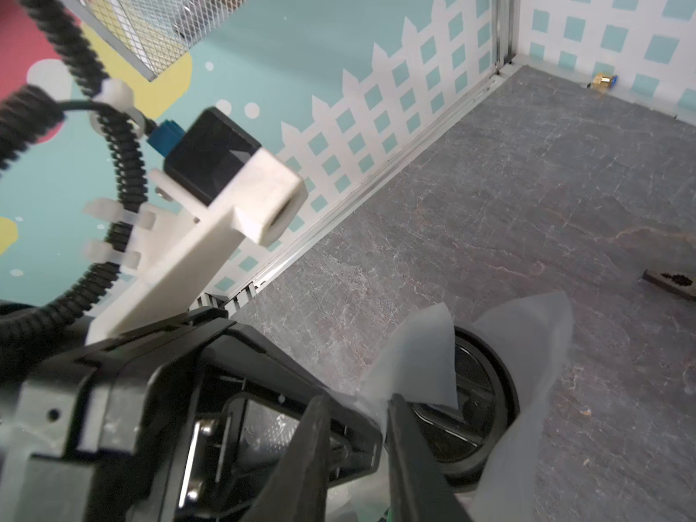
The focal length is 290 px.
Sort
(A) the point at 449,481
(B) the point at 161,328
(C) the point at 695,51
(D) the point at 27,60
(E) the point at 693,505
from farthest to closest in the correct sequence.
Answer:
1. (C) the point at 695,51
2. (D) the point at 27,60
3. (E) the point at 693,505
4. (A) the point at 449,481
5. (B) the point at 161,328

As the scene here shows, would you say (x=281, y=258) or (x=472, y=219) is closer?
(x=472, y=219)

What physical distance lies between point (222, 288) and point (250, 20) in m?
0.409

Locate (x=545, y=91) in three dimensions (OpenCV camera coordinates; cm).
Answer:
(32.2, -25.6, 45.2)

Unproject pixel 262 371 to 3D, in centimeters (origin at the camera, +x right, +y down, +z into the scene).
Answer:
(-3.2, 3.9, 11.4)

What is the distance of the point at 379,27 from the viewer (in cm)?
43.0

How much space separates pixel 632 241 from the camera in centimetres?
32.1

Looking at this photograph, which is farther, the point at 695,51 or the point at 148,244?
the point at 695,51

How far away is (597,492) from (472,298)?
19.6cm

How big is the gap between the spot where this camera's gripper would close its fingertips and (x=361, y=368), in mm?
308

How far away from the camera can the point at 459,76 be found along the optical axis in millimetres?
554

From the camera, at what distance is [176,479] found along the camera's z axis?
0.103 metres

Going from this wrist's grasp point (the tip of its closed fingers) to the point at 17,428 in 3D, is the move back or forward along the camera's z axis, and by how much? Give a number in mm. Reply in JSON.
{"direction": "back", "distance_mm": 20}

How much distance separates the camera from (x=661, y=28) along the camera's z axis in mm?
346

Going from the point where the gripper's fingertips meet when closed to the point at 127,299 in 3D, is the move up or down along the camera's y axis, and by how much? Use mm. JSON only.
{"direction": "up", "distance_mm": 36}

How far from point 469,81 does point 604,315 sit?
47.9cm

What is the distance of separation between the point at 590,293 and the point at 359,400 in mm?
327

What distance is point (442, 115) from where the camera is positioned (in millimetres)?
585

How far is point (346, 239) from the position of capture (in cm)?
49.5

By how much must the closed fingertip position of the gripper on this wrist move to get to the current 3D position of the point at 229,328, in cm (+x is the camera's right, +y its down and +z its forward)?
(-5.8, -2.0, 3.8)

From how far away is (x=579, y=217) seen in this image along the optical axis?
1.162ft

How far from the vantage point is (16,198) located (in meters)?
0.361

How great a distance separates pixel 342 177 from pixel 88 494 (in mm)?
531

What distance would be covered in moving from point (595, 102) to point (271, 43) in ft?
1.530

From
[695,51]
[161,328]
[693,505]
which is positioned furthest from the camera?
[695,51]

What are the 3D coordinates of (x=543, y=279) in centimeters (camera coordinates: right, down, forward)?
(23.7, 2.1, 34.3)
